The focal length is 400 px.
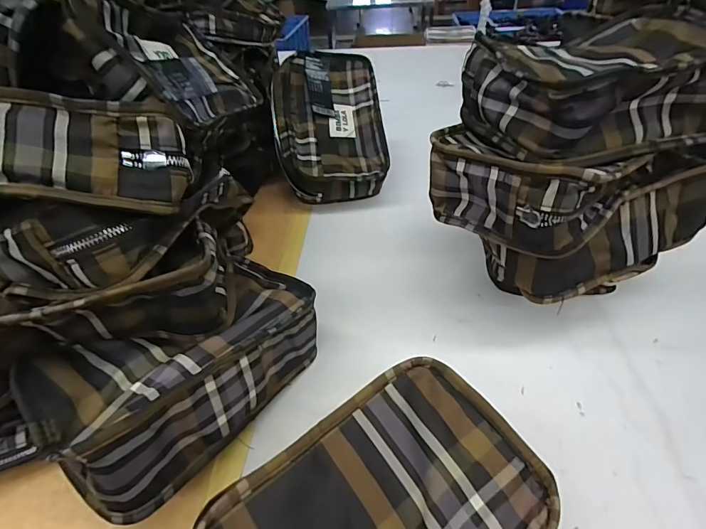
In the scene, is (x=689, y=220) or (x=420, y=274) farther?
(x=420, y=274)

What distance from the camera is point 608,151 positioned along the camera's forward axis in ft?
0.877

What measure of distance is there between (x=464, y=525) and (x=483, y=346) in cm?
16.6

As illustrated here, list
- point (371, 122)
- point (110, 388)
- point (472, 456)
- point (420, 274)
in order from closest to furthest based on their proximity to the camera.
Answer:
point (472, 456)
point (110, 388)
point (420, 274)
point (371, 122)

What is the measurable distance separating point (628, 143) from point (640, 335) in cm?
17.8

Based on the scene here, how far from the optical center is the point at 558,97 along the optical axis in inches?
9.42

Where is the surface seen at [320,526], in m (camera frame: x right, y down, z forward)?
(-0.018, 0.146, 0.224)

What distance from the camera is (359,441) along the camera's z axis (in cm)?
24.8

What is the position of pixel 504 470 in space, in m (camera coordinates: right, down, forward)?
(0.084, 0.115, 0.224)

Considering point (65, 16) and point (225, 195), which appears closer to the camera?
point (65, 16)

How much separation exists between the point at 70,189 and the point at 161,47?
8.03 inches

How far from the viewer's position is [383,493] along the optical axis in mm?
231

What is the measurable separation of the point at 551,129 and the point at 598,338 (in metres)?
0.199

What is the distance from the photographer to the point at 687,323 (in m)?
0.368

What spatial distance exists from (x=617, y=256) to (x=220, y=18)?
1.538 ft

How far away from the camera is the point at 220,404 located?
25.9cm

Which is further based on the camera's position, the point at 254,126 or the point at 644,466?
the point at 254,126

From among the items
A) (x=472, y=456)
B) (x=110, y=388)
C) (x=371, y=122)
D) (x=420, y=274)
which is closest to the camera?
(x=472, y=456)

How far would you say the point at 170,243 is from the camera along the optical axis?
0.280m

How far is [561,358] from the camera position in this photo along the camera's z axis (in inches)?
13.32

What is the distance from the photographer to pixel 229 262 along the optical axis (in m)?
0.357

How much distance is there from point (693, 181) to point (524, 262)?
0.153 m

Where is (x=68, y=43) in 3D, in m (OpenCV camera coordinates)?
(-0.196, -0.152, 0.277)
